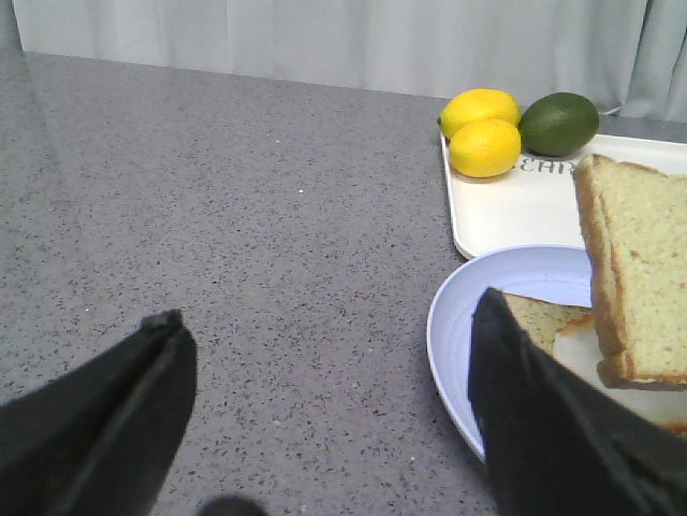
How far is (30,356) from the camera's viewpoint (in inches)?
12.58

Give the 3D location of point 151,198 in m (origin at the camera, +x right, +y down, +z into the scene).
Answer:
(-0.170, -0.032, 0.467)

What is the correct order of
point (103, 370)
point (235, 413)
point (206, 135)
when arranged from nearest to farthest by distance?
point (103, 370), point (235, 413), point (206, 135)

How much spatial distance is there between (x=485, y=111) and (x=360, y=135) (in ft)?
0.460

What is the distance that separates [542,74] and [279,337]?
0.540 meters

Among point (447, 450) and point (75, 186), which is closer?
point (447, 450)

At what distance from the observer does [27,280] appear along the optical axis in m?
0.372

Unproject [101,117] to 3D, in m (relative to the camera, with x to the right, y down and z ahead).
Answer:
(-0.270, -0.129, 0.589)

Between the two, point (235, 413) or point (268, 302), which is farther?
point (268, 302)

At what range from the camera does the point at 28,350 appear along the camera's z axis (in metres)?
0.323

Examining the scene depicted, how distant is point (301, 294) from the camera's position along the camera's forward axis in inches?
14.97

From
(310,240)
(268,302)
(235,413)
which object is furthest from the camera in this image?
(310,240)

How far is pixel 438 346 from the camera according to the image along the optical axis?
0.320 m

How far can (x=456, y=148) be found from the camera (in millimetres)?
518

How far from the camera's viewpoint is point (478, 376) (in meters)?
0.107

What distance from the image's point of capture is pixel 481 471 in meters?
0.281

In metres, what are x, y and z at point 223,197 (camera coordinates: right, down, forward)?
(-0.109, -0.033, 0.477)

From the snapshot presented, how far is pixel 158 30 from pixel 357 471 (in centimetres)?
62.7

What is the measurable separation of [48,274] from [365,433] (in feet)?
0.828

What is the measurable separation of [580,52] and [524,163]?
215mm

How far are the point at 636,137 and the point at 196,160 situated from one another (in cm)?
52.6

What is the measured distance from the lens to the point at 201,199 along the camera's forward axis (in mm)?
471
